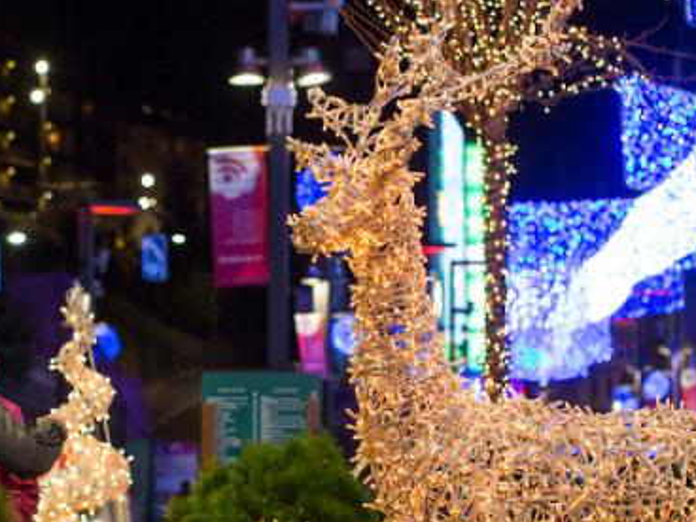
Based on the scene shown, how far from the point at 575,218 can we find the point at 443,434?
9592 mm

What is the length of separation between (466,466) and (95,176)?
207ft

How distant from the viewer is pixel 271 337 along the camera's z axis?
596 inches

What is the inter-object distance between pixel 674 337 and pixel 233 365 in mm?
17240

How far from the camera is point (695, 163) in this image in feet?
52.6

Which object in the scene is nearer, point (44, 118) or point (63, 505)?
point (63, 505)

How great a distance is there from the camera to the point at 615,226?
17232 mm

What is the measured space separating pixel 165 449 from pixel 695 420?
26.4m

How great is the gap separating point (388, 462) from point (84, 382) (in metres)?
1.67

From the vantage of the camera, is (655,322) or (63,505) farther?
(655,322)

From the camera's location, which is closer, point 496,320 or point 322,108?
point 322,108

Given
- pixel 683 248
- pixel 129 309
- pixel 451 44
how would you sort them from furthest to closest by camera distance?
1. pixel 129 309
2. pixel 683 248
3. pixel 451 44

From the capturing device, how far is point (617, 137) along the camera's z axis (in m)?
18.6

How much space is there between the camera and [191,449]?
32.9 meters

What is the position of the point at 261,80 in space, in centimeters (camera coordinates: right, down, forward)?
(-77, -161, 1714)

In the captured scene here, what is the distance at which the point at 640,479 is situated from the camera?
7.39 meters

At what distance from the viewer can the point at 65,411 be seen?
8330 mm

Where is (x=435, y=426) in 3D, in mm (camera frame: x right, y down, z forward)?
(336, 635, 7422)

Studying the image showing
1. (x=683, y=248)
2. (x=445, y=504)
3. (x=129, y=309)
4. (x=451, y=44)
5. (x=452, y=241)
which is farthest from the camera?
(x=129, y=309)

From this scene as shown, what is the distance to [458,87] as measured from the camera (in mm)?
8106

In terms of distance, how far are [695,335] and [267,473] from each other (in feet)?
219

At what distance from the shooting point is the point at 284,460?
11280mm

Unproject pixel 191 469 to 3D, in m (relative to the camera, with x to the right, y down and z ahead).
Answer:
(-2.21, 2.97, 27.27)
